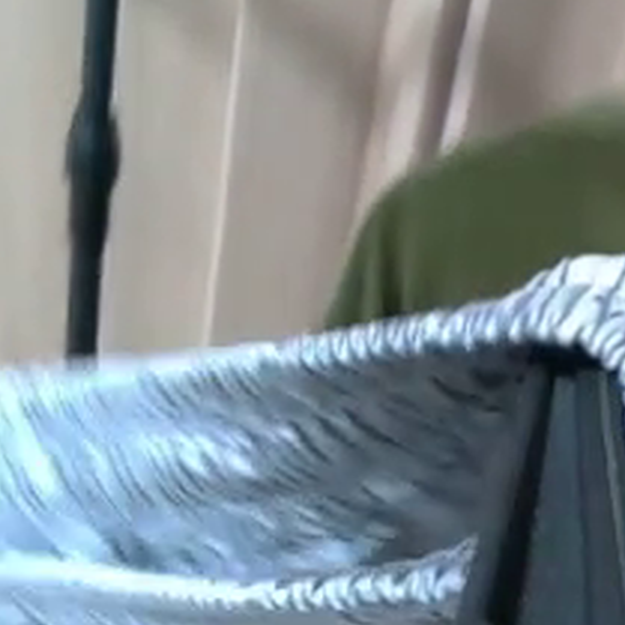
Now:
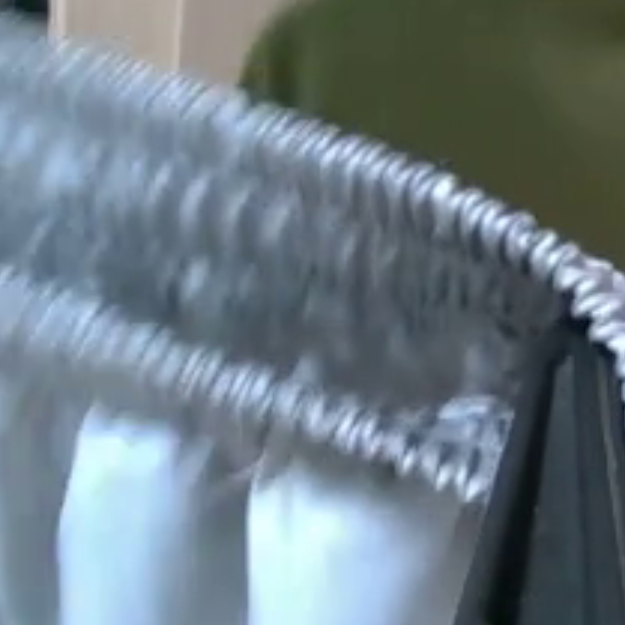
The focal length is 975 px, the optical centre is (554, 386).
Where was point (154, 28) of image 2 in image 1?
[204, 171]
